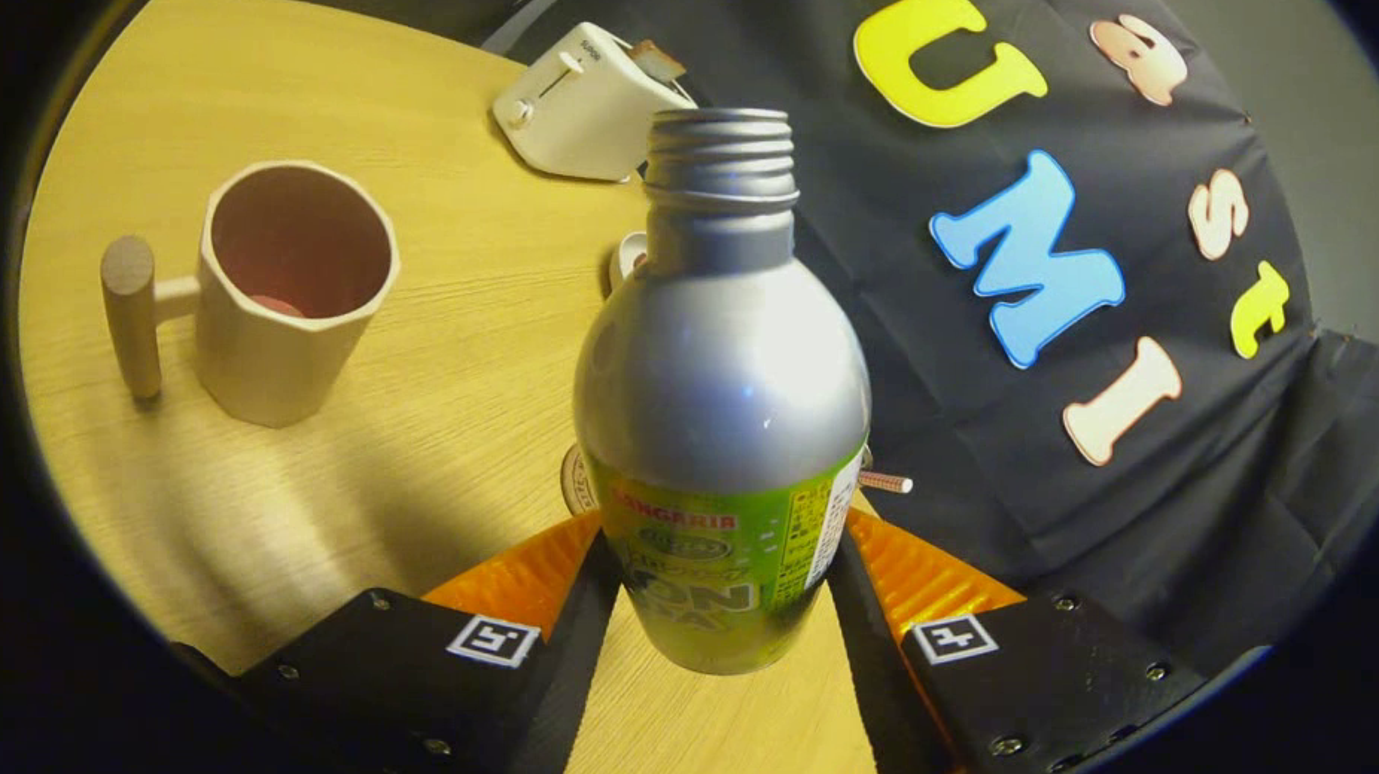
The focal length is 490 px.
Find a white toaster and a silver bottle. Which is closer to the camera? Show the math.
White toaster: pixel (586, 100), depth ≈ 45.8 cm
Silver bottle: pixel (720, 390), depth ≈ 8.0 cm
Comparison: 8.0 < 45.8
Answer: silver bottle
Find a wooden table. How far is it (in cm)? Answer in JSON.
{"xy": [359, 109], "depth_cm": 35.4}
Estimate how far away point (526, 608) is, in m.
0.08
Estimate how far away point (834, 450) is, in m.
0.09
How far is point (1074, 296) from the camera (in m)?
0.68
